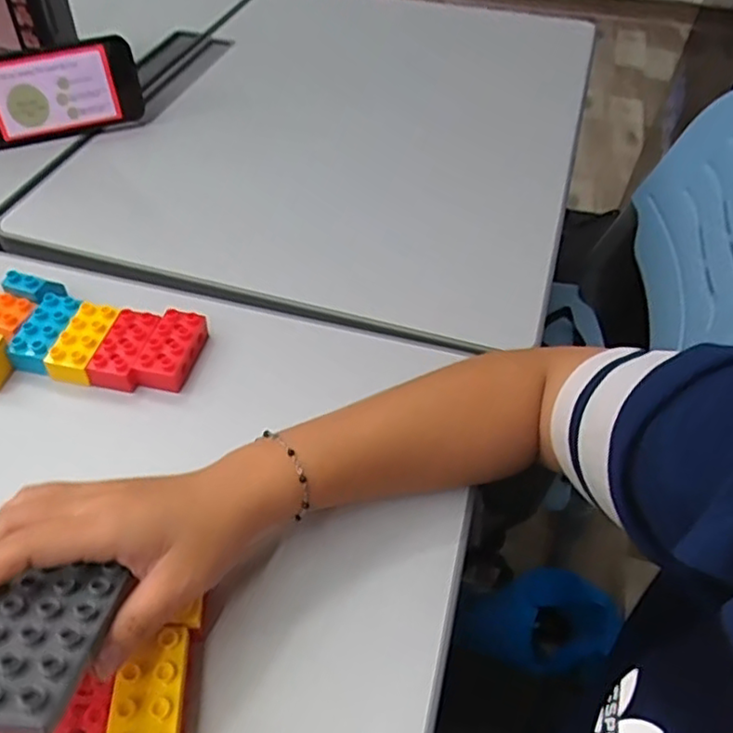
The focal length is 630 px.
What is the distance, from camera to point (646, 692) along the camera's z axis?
0.260m

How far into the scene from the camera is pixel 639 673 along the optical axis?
0.268 meters

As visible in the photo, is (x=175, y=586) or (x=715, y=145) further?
(x=715, y=145)

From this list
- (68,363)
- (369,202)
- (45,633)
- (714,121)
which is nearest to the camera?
(45,633)

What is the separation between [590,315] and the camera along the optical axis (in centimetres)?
94.3

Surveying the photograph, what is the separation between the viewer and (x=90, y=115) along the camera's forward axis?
676 mm

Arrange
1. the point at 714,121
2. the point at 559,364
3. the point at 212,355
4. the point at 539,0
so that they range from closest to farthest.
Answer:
1. the point at 559,364
2. the point at 212,355
3. the point at 714,121
4. the point at 539,0

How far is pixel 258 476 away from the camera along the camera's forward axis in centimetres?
31.9

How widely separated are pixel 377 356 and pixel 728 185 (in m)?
0.468

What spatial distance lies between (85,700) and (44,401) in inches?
8.72

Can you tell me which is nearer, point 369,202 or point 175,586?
point 175,586

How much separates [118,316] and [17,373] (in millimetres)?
84

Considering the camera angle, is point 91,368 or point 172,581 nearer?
point 172,581

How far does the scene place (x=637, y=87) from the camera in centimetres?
189.4

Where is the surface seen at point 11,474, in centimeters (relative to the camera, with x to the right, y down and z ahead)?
(-23.4, 7.1, 39.6)

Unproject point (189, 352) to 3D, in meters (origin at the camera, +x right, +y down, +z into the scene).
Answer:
(-0.128, -0.010, 0.451)

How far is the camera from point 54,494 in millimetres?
294

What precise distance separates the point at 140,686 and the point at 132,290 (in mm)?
335

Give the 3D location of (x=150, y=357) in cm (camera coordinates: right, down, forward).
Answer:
(-15.4, -0.6, 44.2)

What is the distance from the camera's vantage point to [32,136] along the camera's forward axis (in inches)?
25.79

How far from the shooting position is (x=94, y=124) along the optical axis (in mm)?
681

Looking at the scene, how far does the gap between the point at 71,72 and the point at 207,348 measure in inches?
14.76

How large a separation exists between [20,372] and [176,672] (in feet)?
0.881
